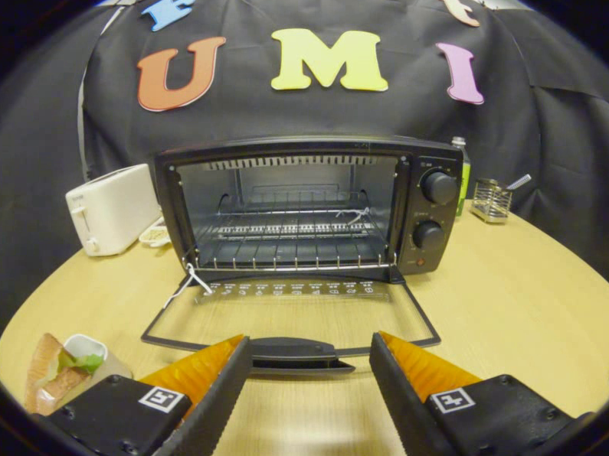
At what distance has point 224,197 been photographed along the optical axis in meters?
0.406

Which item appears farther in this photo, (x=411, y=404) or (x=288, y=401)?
(x=288, y=401)

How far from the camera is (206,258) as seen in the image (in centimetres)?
30.6

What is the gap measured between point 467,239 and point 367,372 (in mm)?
366

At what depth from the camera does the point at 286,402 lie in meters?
0.146

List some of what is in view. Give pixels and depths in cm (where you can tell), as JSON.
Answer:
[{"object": "green bottle", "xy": [463, 173]}, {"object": "wire holder", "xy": [492, 200]}, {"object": "small white cup", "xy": [85, 345]}, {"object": "white toaster", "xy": [111, 209], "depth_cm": 35.0}, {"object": "round wooden table", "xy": [508, 307], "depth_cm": 21.7}, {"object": "sandwich", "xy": [52, 376]}]

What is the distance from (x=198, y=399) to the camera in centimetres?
6.8

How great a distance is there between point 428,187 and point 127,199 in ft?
1.628

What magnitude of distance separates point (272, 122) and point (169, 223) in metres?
0.493

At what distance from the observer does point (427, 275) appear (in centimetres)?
30.5

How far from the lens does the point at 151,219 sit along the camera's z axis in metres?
0.486

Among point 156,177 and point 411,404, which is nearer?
point 411,404

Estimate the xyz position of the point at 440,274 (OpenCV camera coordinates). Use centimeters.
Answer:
(18.7, 7.0, 30.5)

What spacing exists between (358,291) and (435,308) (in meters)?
0.094

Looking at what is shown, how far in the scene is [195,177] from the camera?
0.935 feet

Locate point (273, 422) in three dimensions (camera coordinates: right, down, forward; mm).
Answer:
(-25, 161, 127)

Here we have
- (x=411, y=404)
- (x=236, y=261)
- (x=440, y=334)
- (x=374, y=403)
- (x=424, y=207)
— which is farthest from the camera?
(x=236, y=261)

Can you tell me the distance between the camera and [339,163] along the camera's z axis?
0.764 ft
